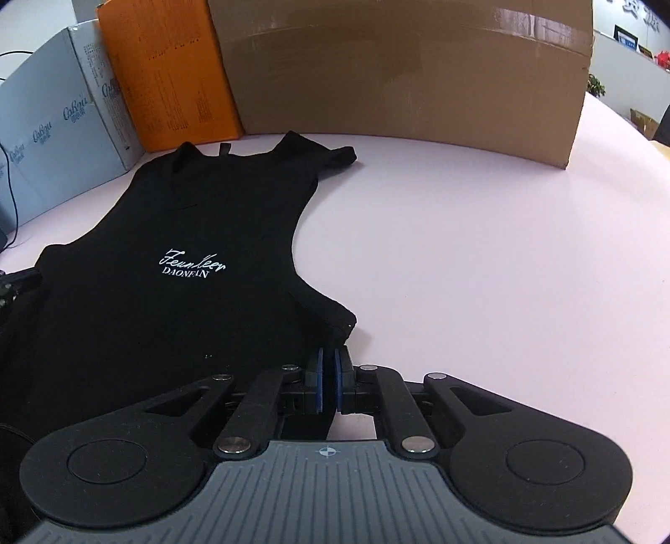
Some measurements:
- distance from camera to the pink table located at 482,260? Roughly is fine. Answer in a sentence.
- The camera is 21 centimetres from the pink table located at 482,260.
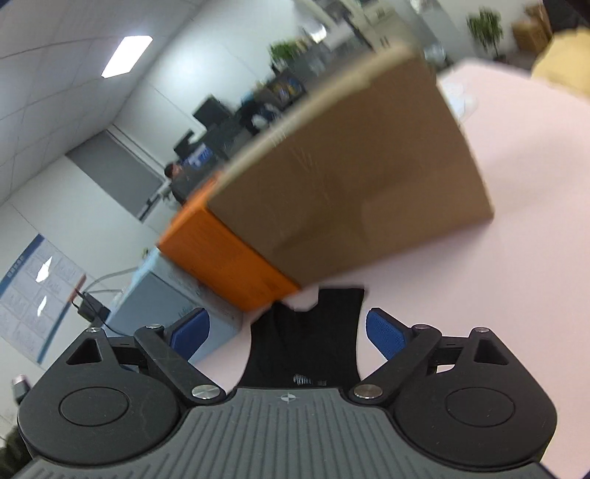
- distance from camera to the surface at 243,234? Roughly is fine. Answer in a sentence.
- The camera is 52 centimetres from the surface at 243,234.
